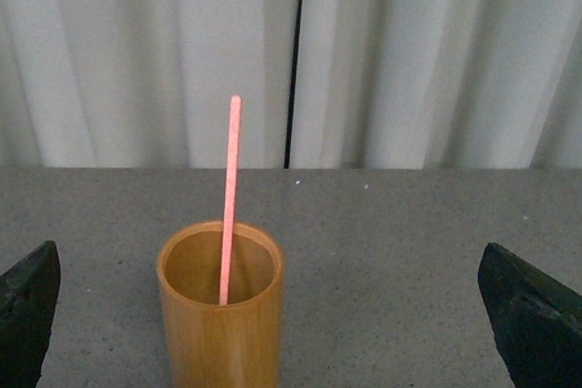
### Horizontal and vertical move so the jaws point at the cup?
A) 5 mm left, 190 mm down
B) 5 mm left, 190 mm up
A)

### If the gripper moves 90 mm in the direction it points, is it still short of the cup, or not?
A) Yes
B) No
A)

